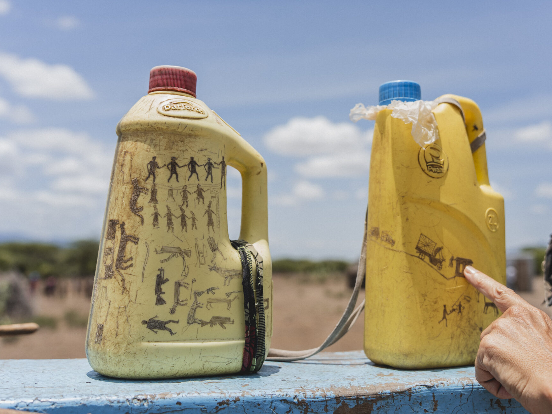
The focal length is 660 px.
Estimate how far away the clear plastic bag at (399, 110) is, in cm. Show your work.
Edge pixels: (349, 118), (435, 118)
Actual size ≈ 8.7 cm
Size in pixels = 435 - 349 = 86 px
Distance = focal length * actual size / size in pixels = 660 * 8.7 / 86 = 66.8 cm
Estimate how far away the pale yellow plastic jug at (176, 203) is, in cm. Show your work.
Edge pixels: (173, 65), (173, 378)
Actual size ≈ 28.3 cm
Size in pixels = 378 - 65 = 313 px
Distance = focal length * actual size / size in pixels = 660 * 28.3 / 313 = 59.7 cm
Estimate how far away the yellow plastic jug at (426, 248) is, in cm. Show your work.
Edge pixels: (442, 94), (437, 366)
Actual size ≈ 27.9 cm
Size in pixels = sqrt((442 - 437)^2 + (366 - 94)^2) = 272 px
Distance = focal length * actual size / size in pixels = 660 * 27.9 / 272 = 67.7 cm
